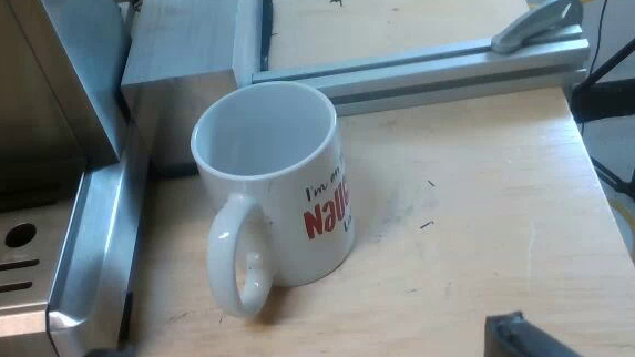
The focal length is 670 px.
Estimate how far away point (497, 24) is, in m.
0.553
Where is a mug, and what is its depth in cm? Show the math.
Location: (283, 216)
Opposite edges: (258, 84), (286, 286)
Size in pixels = sqrt((286 - 258)^2 + (286 - 84)^2) = 204 px
Actual size: about 12.1 cm
Depth = focal length * actual size / size in pixels = 670 * 12.1 / 204 = 39.7 cm
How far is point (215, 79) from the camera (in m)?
0.441
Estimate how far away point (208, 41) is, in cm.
46.2
